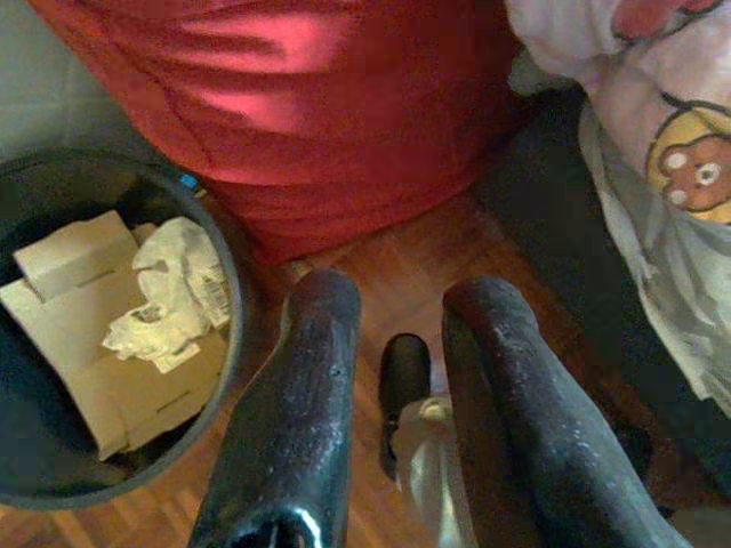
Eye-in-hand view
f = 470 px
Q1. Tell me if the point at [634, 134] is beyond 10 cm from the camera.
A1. yes

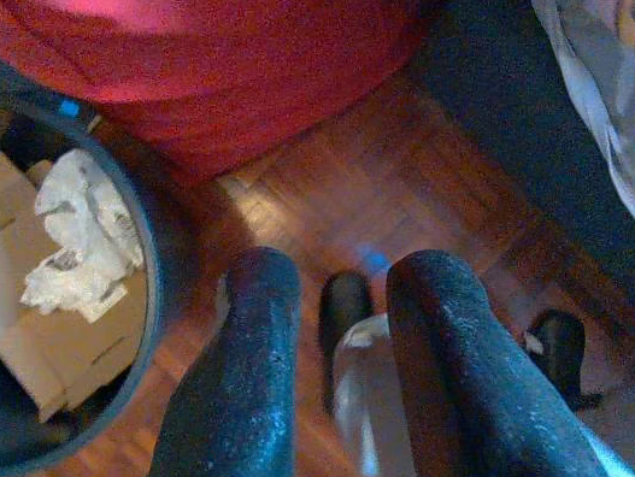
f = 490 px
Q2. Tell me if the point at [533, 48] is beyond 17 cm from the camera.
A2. yes

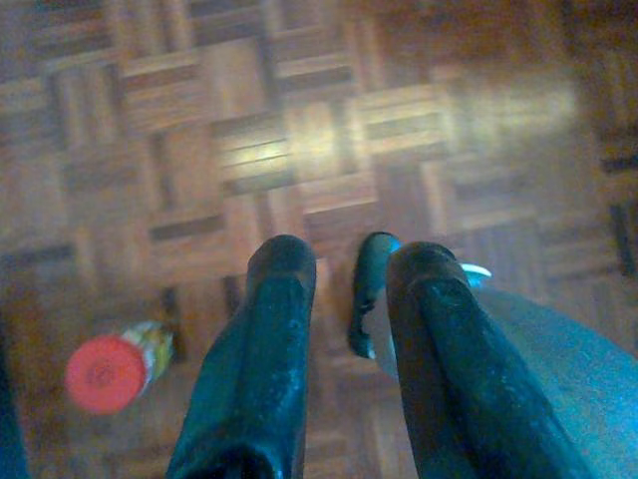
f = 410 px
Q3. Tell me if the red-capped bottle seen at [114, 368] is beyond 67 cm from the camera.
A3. no

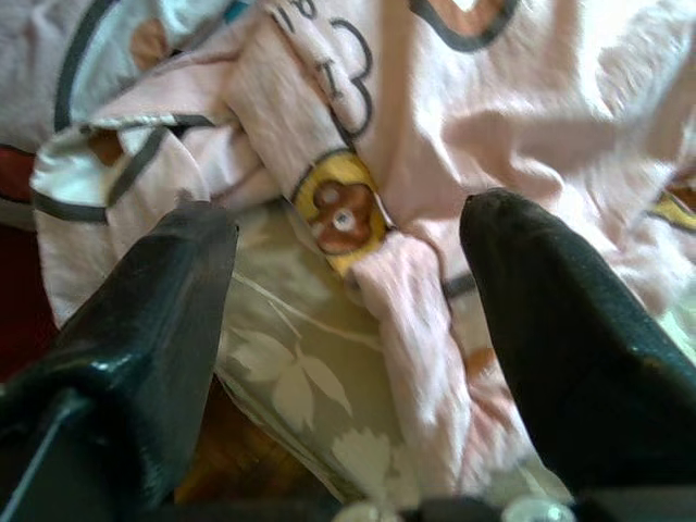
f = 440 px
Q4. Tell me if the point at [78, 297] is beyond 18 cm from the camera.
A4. yes

